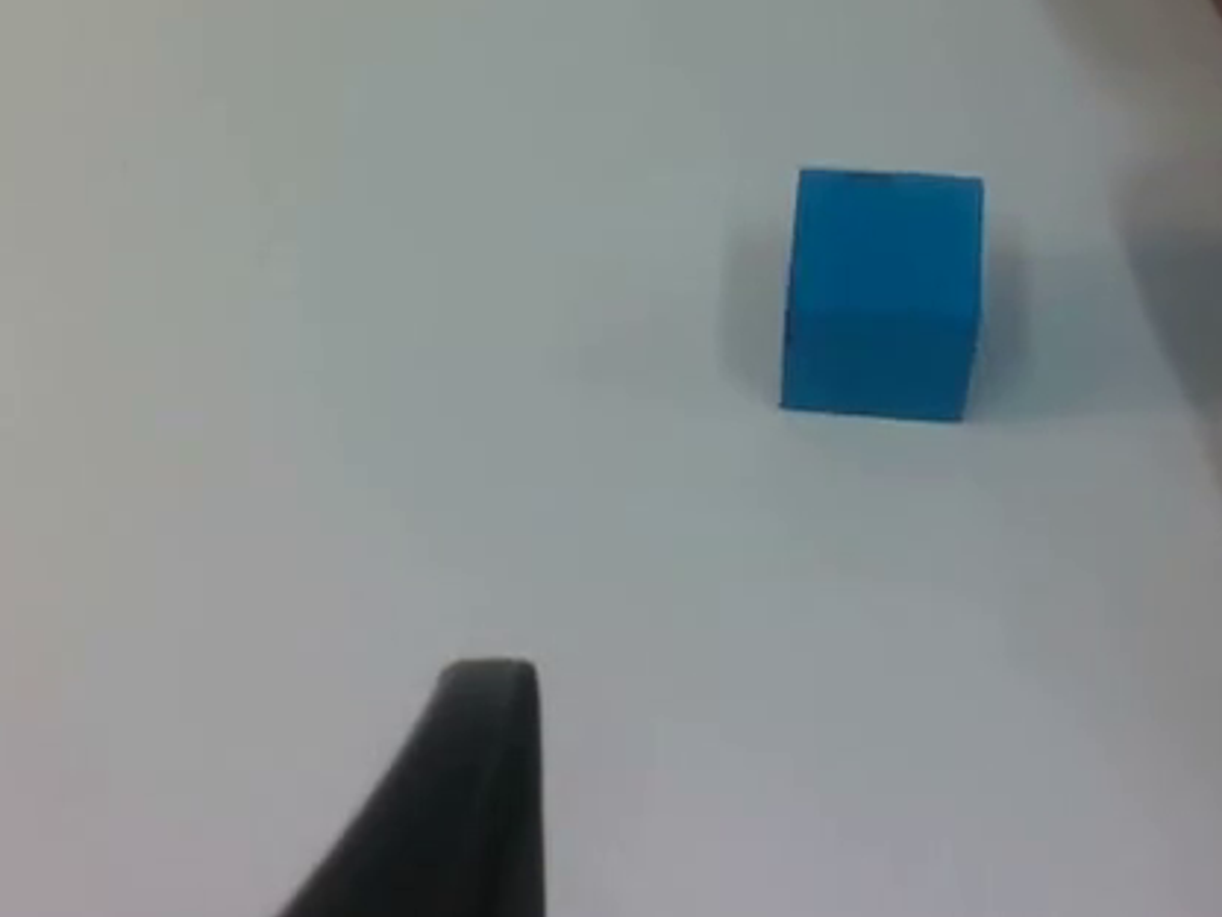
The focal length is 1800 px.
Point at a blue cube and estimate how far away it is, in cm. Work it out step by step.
Location: (882, 292)
Edges: (874, 414), (895, 171)
Size in pixels = √((895 − 874)² + (414 − 171)²) = 244 px
True size ≈ 6.6 cm
Depth = focal length × true size / size in pixels = 1800 × 6.6 / 244 = 48.7 cm
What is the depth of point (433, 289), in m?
0.530
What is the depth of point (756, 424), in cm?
49.3
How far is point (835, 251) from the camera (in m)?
0.468
